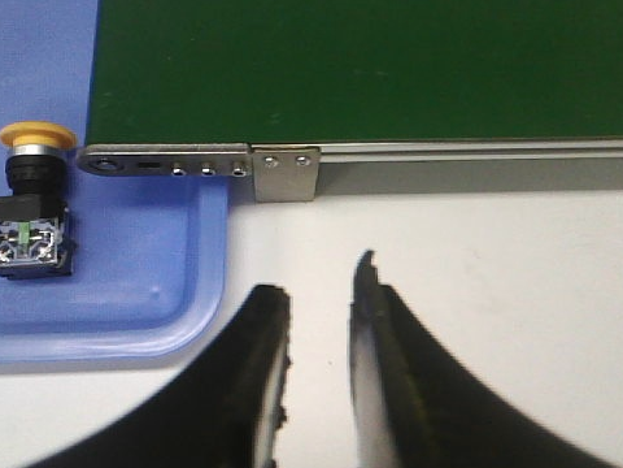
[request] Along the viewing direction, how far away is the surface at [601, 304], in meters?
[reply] About 0.362 meters.
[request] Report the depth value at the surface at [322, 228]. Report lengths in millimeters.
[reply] The depth is 368 millimeters.
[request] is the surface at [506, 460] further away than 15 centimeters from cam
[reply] No
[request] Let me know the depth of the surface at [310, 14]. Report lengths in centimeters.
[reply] About 32.7 centimeters.
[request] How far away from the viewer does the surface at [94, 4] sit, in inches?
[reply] About 15.6 inches from the camera.
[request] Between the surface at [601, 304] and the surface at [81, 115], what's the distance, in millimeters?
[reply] About 318 millimeters.
